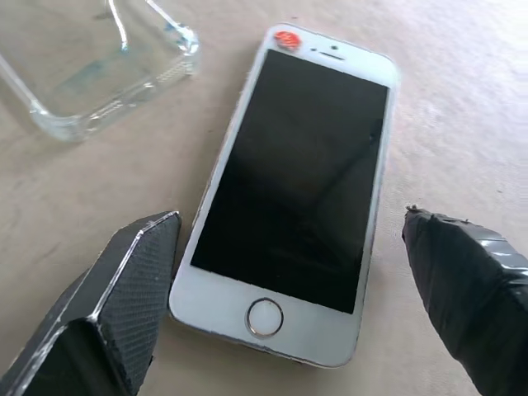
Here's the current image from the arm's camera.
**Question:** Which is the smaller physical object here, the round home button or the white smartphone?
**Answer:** The round home button.

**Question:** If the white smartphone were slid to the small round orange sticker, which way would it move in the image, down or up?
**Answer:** Up.

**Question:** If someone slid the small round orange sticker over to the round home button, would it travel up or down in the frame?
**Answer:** Down.

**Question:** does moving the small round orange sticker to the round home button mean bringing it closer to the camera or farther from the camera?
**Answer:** Closer.

